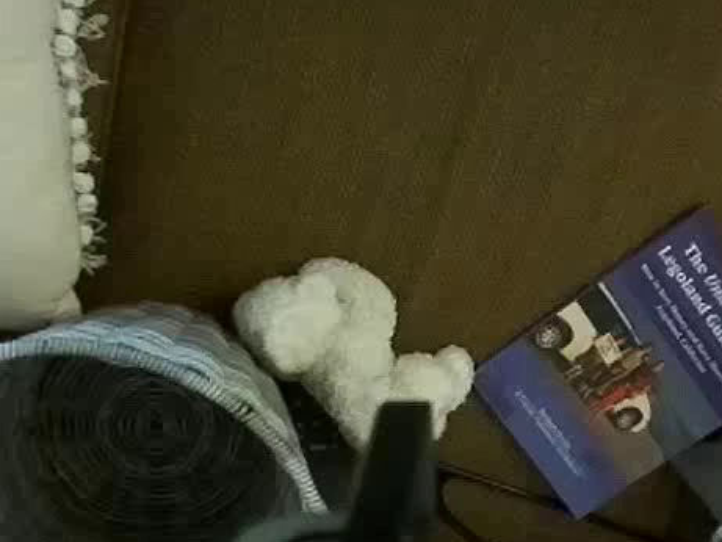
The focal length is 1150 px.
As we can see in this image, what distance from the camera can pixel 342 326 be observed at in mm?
852

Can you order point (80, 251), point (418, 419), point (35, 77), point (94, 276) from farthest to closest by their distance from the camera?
point (94, 276), point (80, 251), point (35, 77), point (418, 419)

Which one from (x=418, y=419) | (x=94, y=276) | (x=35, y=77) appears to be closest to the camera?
(x=418, y=419)

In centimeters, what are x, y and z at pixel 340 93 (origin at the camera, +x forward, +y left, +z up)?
(86.6, 1.3, 13.1)

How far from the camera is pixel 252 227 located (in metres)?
0.885

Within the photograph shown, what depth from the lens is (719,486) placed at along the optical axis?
0.925 metres

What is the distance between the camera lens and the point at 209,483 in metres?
0.917

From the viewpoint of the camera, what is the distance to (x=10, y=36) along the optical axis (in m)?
0.718

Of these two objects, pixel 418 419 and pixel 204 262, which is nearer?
pixel 418 419

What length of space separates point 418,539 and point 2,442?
776mm

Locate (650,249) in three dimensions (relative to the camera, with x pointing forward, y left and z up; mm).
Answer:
(908, -234, 17)

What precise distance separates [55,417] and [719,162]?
0.551m

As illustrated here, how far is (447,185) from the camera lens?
0.887 m

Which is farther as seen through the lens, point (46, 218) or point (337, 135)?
point (337, 135)

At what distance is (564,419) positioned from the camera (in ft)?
3.076

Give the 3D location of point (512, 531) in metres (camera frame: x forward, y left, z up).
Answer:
(0.965, -0.130, -0.223)

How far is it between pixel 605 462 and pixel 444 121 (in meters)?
0.319

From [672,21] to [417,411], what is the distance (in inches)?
30.84

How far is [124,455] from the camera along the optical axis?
2.983 feet

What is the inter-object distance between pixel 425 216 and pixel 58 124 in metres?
0.273

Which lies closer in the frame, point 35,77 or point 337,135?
point 35,77

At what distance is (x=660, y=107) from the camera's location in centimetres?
88.4

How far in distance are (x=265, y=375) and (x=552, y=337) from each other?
0.764 feet
